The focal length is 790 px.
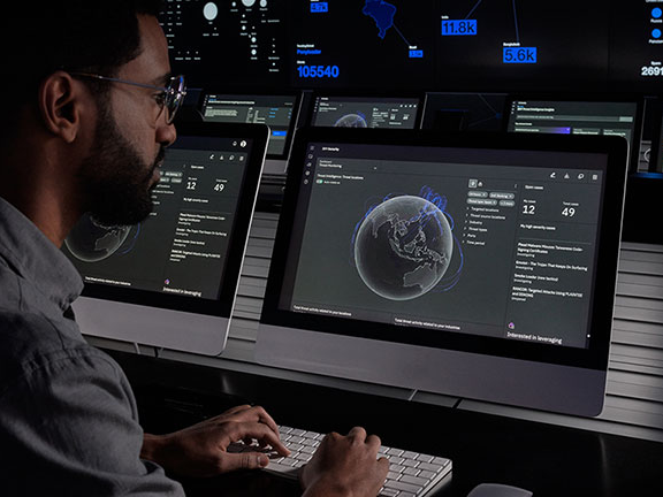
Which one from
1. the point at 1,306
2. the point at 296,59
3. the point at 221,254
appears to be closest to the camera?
the point at 1,306

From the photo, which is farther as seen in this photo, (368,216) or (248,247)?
(248,247)

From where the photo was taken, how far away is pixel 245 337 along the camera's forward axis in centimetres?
154

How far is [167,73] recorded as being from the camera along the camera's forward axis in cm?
105

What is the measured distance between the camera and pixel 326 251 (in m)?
1.29

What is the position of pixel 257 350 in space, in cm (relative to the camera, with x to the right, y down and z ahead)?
(-12, 17, 131)

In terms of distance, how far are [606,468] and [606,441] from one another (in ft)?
0.36

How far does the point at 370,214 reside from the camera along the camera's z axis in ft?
4.16

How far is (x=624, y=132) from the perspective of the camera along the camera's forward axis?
153 inches

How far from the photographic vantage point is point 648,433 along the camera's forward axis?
1172mm

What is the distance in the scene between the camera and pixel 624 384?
3.94 ft

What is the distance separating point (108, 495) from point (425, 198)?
0.71 metres

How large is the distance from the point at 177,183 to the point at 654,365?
88 centimetres

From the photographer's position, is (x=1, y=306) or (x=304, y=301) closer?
(x=1, y=306)

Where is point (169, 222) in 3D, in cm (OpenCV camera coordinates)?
(-30, -5, 146)

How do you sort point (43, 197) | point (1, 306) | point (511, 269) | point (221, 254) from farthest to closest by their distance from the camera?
point (221, 254)
point (511, 269)
point (43, 197)
point (1, 306)

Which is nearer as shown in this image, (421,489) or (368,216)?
(421,489)

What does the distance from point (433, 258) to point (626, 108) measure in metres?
3.10

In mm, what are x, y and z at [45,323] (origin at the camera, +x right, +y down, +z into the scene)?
(-250, 66, 694)

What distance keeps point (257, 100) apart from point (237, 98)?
0.53 feet

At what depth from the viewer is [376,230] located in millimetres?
1253

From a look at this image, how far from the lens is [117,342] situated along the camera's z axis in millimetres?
1668

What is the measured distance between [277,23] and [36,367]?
4.95 metres
